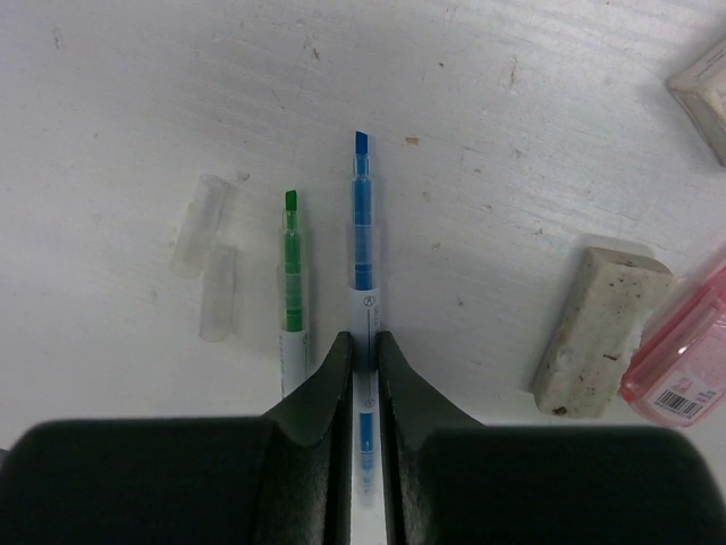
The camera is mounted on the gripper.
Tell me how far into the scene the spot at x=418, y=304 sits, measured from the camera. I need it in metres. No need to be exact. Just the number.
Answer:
0.14
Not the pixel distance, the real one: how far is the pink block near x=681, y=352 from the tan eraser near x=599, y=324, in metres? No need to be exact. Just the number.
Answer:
0.03
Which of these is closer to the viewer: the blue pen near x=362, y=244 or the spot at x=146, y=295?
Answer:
blue pen near x=362, y=244
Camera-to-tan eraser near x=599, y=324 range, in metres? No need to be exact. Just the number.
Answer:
0.13
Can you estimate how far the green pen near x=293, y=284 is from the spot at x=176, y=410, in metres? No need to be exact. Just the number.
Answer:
0.08
